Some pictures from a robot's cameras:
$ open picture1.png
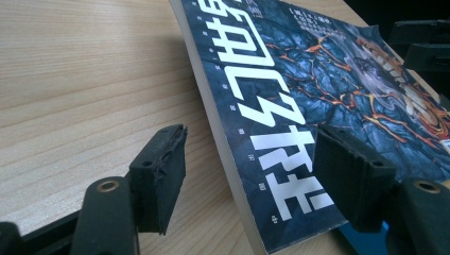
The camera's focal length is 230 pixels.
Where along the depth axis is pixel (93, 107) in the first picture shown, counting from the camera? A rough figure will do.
0.14 m
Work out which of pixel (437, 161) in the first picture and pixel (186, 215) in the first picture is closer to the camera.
pixel (186, 215) in the first picture
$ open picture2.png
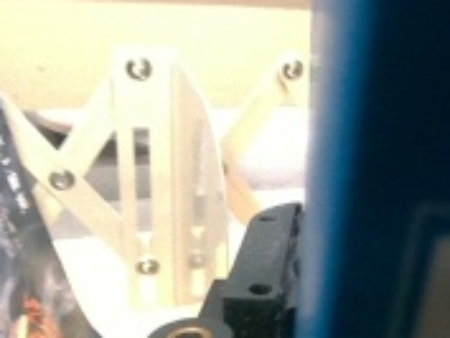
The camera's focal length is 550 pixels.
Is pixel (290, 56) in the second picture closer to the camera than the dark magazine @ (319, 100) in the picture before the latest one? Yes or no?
no
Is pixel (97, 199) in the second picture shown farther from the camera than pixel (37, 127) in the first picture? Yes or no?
yes
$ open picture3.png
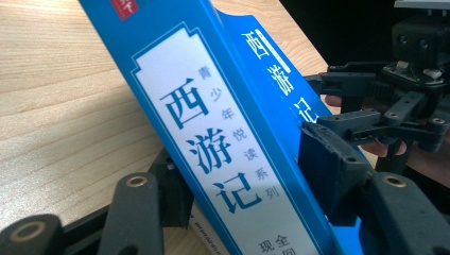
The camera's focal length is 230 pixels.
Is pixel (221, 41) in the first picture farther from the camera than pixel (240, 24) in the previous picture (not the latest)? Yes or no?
no
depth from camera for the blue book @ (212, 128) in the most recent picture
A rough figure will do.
0.07 m
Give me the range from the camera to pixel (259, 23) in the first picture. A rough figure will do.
0.17 m
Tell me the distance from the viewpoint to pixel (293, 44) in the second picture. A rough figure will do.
1.49 m
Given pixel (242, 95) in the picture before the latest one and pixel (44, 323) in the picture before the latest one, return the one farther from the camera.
pixel (242, 95) in the picture before the latest one
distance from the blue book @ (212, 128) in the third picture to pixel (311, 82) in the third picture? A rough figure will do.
0.18 m
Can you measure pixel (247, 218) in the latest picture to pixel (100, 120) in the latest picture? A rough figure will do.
0.10 m
